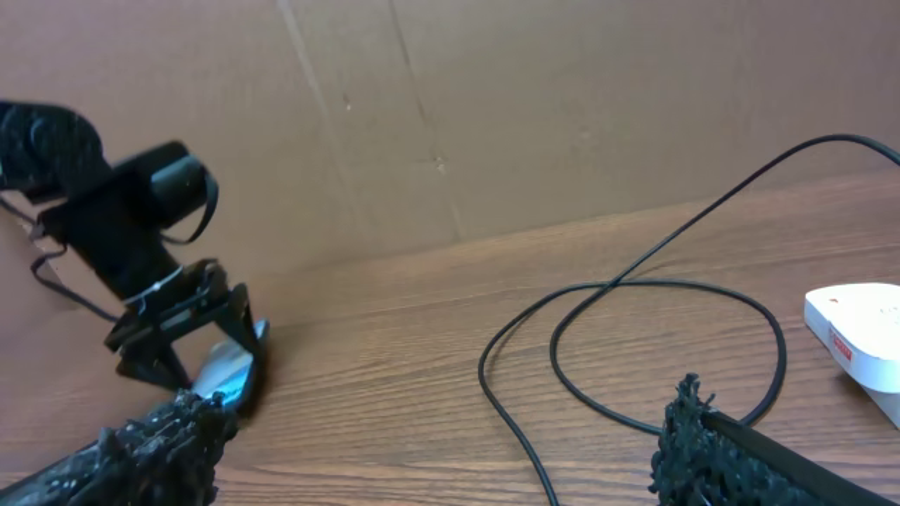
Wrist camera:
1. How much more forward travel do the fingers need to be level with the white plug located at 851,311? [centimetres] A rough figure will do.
18 centimetres.
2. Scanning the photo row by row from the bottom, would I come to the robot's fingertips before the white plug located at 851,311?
Yes.
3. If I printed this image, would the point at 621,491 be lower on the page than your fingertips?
Yes.
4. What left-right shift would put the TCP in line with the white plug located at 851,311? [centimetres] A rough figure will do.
For the white plug located at 851,311: 26 centimetres right.
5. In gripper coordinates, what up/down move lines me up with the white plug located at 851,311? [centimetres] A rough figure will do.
In the tool frame, the vertical correction needed to align with the white plug located at 851,311 is 9 centimetres down.
